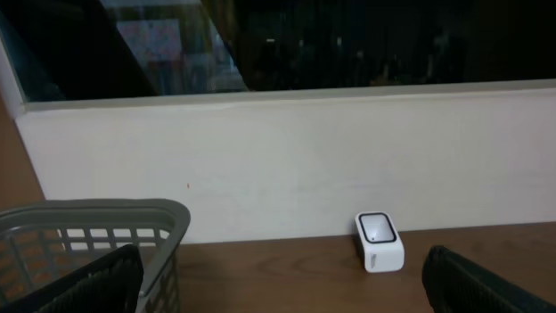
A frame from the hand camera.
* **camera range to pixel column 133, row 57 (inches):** 25
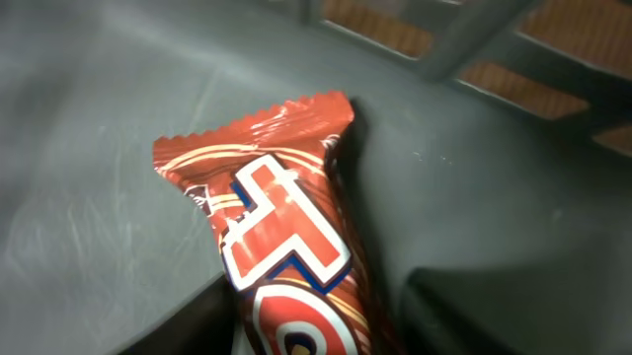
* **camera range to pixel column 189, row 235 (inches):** 4
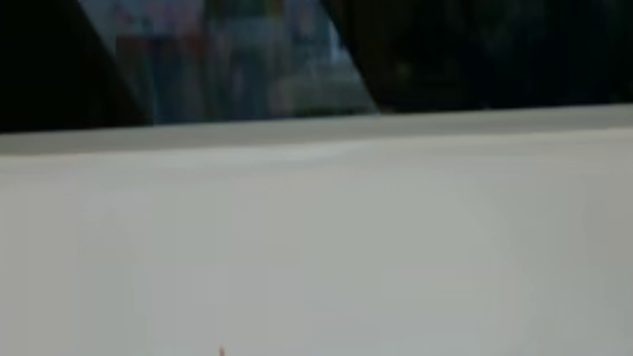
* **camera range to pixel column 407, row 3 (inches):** 27
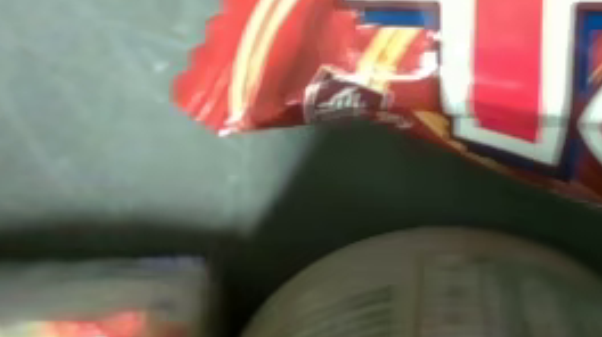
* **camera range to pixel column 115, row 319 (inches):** 4
